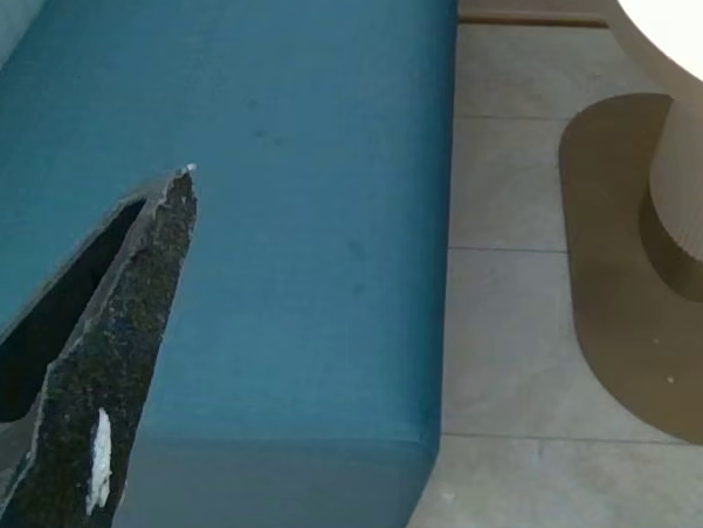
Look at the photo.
(1) Could you check which is nearer to the camera, the point at (269,206) or the point at (647,290)?
a) the point at (647,290)
b) the point at (269,206)
Solution: b
(2) How far does the bench @ (281,144) sit from the point at (277,11)?
a) 237 mm
b) 81 mm
c) 138 mm
d) 405 mm
Solution: a
(3) How far into the scene is the bench @ (281,144), counting from the camera?
a) 1257 mm
b) 2092 mm
c) 755 mm
d) 454 mm
Solution: c
(4) Which has the larger depth value, the point at (519,320) or the point at (615,486)?
a) the point at (519,320)
b) the point at (615,486)
Solution: a
